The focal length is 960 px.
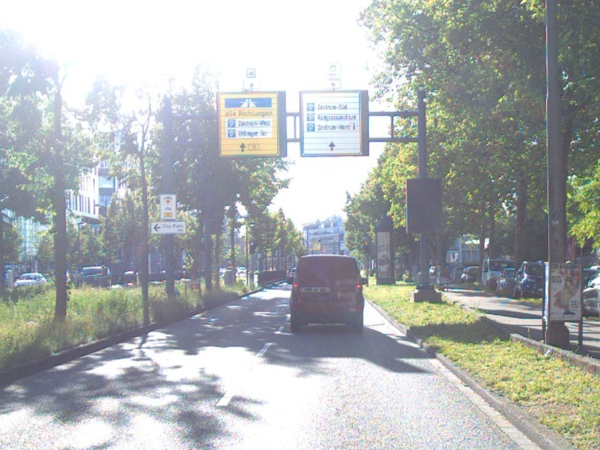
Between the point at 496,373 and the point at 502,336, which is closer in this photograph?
the point at 496,373

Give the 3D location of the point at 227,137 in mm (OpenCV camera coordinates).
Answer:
(-2621, -3031, 35480)

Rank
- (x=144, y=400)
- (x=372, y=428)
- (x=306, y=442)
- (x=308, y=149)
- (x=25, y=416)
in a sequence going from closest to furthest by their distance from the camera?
(x=306, y=442), (x=372, y=428), (x=25, y=416), (x=144, y=400), (x=308, y=149)

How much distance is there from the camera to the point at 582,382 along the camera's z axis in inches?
439

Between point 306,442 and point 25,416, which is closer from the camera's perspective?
point 306,442

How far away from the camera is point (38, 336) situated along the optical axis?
58.9 ft

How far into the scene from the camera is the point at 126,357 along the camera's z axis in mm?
17132

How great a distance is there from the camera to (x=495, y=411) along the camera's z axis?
10.3 meters

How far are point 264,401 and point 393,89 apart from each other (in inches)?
1428

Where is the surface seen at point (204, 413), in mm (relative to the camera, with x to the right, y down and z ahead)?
(-996, 1889, 10139)

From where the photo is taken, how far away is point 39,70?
19331 mm

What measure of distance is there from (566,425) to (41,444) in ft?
15.1

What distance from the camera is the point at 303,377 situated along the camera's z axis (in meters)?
13.8

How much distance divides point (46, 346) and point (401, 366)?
18.8 ft

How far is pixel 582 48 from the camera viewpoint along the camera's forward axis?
1907cm

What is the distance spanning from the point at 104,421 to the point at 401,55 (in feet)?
105

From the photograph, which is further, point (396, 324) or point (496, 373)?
point (396, 324)

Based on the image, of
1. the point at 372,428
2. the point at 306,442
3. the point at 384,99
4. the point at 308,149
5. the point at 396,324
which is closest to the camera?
the point at 306,442

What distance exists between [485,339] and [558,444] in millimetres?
10341

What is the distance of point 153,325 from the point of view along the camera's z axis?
23.9m

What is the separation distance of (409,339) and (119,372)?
823 centimetres

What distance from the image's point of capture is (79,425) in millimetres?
9559

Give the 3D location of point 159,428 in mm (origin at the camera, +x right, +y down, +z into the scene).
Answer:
(-1357, 1876, 9393)
